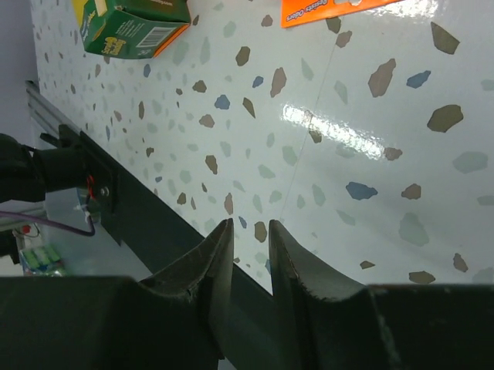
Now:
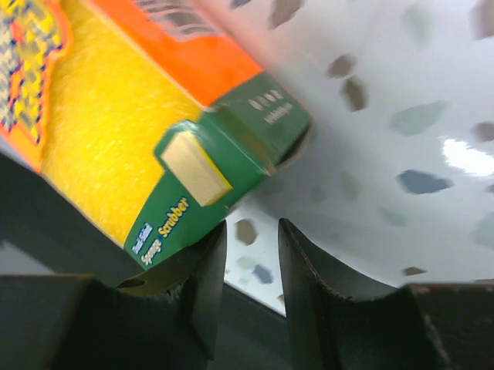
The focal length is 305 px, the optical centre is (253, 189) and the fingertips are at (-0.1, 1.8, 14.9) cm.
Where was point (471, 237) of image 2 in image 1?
[398, 234]
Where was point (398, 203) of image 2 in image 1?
[348, 206]
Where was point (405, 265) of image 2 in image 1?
[360, 259]
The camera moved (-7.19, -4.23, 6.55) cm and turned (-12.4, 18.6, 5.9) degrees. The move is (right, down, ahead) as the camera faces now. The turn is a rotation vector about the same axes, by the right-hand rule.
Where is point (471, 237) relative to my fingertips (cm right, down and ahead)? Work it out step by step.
Same point in image 1: (398, 234)
Lens distortion: small
With the camera's turn undone = (398, 234) rotated by (12.4, -18.6, -5.9) degrees = (289, 157)
Parallax in x = 289 - 471 = -182 px
Pixels from centre = 289 - 253 = 36 px
Depth = (focal length * move right - pixels from centre * move ahead) / parallax = (305 * (-7.19) - 36 * 6.55) / (-182) = (-2192.95 - 235.8) / (-182) = -2428.75 / (-182) = 13.3 cm
Right of the camera = (x - centre x) * depth / focal length = (471 - 253) * 13.3 / 305 = 9.5 cm
Down from the camera = (y - centre y) * depth / focal length = (237 - 189) * 13.3 / 305 = 2.1 cm
Offset = (right, down, depth) - fingertips = (9.5, 2.1, 13.3) - (-0.1, 1.8, 14.9) = (9.6, 0.3, -1.6) cm
Would closing now pinch that exact spot? no
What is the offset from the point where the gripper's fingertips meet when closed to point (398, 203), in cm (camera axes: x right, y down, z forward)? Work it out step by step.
Same point in image 1: (348, 206)
Lens distortion: small
With the camera's turn undone = (348, 206) rotated by (12.4, -18.6, -5.9) degrees = (244, 135)
Parallax in x = 244 - 398 = -154 px
Pixels from centre = 244 - 253 = -9 px
Depth = (focal length * move right - pixels from centre * move ahead) / parallax = (305 * (-7.19) - (-9) * 6.55) / (-154) = (-2192.95 - (-58.95)) / (-154) = -2134 / (-154) = 13.9 cm
Right of the camera = (x - centre x) * depth / focal length = (398 - 253) * 13.9 / 305 = 6.6 cm
Down from the camera = (y - centre y) * depth / focal length = (203 - 189) * 13.9 / 305 = 0.6 cm
Offset = (right, down, depth) - fingertips = (6.6, 0.6, 13.9) - (-0.1, 1.8, 14.9) = (6.7, -1.2, -1.0) cm
Would closing now pinch that exact spot? no
